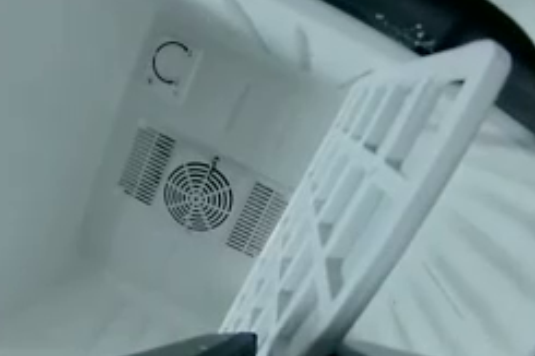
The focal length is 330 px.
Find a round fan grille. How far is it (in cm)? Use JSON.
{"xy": [197, 186], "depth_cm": 36.6}
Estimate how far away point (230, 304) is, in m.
0.405
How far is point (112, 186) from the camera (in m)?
0.372
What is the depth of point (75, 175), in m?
0.331
